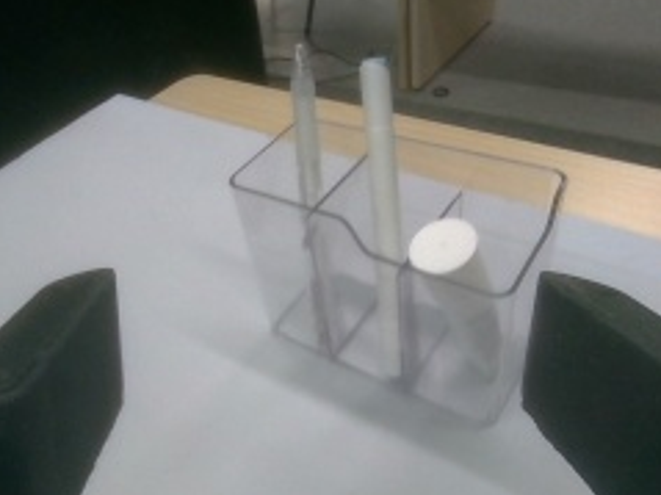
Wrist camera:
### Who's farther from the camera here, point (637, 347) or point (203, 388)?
Point (203, 388) is the farther one.

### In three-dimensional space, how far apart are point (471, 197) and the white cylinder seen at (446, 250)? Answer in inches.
Just about 1.8 inches.

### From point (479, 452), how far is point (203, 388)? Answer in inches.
It's about 5.4 inches.

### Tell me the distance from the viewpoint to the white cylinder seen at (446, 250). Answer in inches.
The camera is 9.3 inches from the white cylinder seen at (446, 250).

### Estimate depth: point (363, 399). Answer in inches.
Point (363, 399) sits about 11.6 inches away.

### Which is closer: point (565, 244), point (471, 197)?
That would be point (471, 197).

